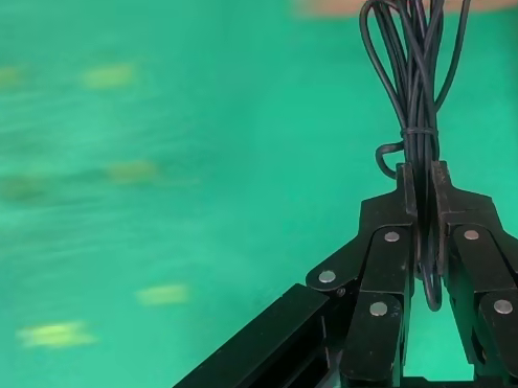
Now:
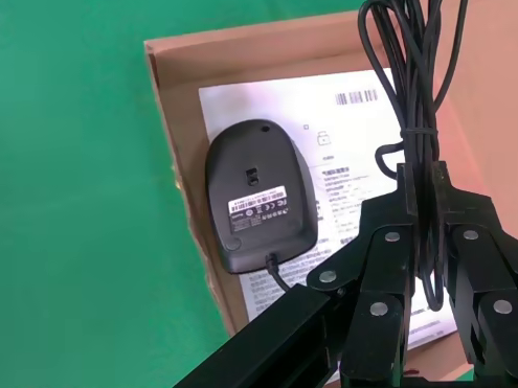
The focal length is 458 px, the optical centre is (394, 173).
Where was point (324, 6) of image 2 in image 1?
out of view
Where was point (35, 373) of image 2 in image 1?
out of view
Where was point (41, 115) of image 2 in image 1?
out of view
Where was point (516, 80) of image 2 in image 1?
out of view
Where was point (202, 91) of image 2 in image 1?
out of view
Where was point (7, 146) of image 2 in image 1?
out of view
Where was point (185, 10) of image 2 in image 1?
out of view
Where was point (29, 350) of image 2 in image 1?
out of view
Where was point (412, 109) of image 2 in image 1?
on the gripper
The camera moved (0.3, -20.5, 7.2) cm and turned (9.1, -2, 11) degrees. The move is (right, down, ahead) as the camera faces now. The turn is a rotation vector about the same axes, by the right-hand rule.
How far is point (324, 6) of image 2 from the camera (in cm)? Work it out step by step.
Match in image 1: out of view, so can't triangulate
Depth by eye ≈ 37.0 cm
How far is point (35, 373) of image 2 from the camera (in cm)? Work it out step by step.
Match in image 1: out of view, so can't triangulate
Depth by eye ≈ 23.7 cm
